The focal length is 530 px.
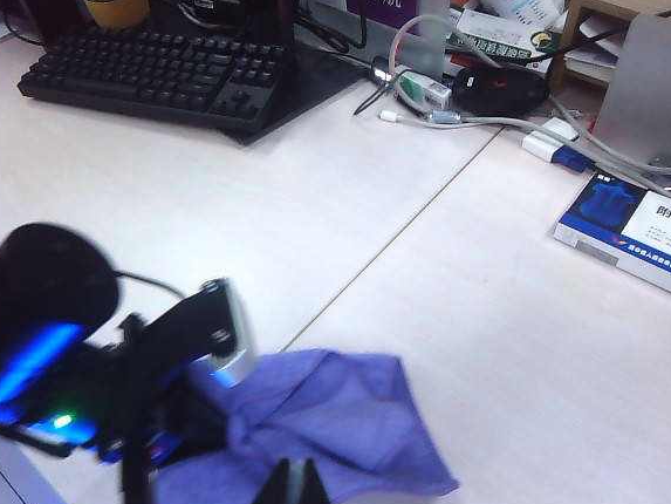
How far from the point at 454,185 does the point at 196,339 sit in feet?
1.209

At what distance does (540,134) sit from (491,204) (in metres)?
0.119

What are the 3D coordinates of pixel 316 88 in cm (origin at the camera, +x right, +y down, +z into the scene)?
(-2.5, -21.8, 71.5)

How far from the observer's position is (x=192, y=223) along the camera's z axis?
1.899ft

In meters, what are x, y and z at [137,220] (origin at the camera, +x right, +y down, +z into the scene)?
(-0.215, -0.034, 0.585)

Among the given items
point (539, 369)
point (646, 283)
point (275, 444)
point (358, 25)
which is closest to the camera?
point (275, 444)

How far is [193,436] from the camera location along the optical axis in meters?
0.368

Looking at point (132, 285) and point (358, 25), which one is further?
point (358, 25)

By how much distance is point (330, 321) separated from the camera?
485 millimetres

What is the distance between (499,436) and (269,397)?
17.9 cm

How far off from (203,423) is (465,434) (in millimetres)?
198

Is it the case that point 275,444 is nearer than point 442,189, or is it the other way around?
point 275,444

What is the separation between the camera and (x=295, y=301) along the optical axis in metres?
0.502

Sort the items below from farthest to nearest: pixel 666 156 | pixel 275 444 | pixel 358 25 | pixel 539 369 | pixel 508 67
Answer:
pixel 358 25, pixel 508 67, pixel 666 156, pixel 539 369, pixel 275 444

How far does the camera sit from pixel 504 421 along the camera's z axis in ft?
1.360

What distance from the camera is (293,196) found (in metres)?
0.595

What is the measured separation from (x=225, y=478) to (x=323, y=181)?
339 millimetres

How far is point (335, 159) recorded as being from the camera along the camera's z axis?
0.631 m

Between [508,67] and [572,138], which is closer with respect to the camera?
[572,138]

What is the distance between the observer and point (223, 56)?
27.36 inches

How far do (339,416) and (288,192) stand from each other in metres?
0.286

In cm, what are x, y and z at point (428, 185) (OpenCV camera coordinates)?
(10.3, -7.4, 59.3)

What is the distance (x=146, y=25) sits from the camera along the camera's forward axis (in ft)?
2.609
